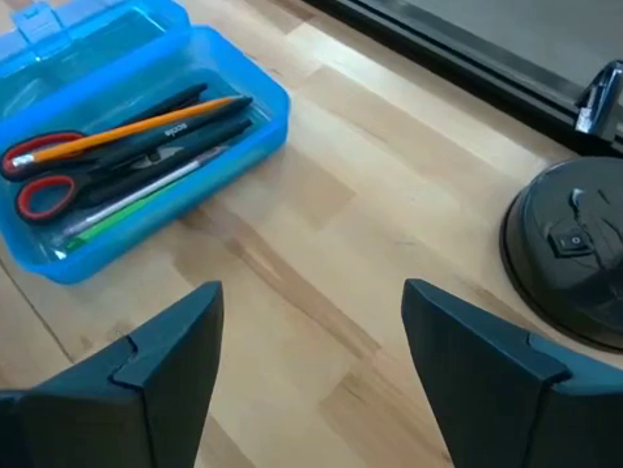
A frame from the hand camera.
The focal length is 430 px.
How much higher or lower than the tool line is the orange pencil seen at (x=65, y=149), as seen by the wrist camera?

Up by 0.2cm.

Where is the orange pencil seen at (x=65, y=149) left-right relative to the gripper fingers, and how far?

Left by 17.1cm.

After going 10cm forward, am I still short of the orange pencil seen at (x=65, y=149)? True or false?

True.

